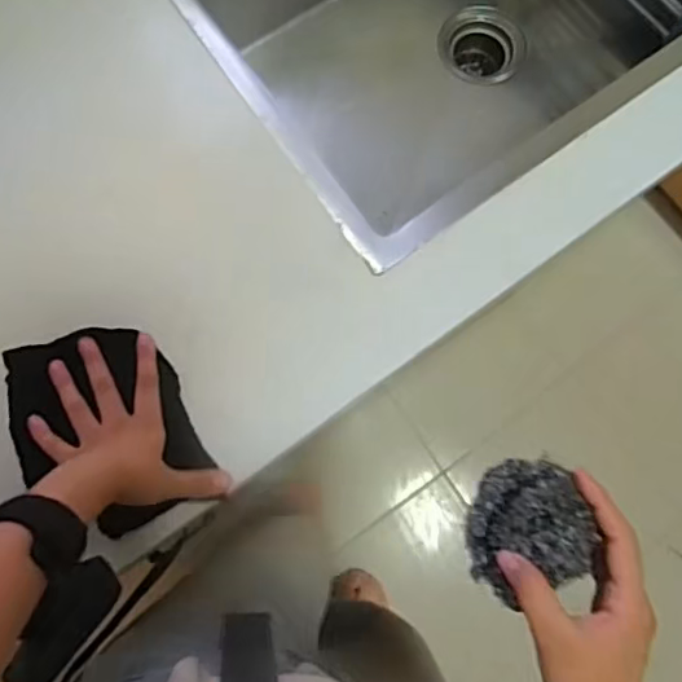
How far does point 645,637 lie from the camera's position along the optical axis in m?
0.423

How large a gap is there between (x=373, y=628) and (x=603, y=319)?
71.3cm

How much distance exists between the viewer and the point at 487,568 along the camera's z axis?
46.2 cm

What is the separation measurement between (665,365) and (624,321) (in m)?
0.103

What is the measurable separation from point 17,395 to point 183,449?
137 mm

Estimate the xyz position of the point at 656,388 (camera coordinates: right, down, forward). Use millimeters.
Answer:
(562, 71, 1341)

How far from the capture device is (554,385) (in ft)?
4.445

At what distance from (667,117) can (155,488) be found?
1.038 metres

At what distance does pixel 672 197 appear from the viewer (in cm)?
122.5

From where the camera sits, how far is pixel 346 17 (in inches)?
32.03

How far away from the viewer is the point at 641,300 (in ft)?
4.314

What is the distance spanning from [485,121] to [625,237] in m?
0.541

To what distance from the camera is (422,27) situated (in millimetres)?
874

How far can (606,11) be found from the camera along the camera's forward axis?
917 millimetres

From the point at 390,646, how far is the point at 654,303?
78.2 cm

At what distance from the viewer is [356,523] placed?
51.13 inches

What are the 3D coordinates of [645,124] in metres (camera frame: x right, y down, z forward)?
(0.509, -0.365, 1.171)

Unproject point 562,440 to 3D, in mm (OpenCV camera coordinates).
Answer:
(396, 163, 1364)
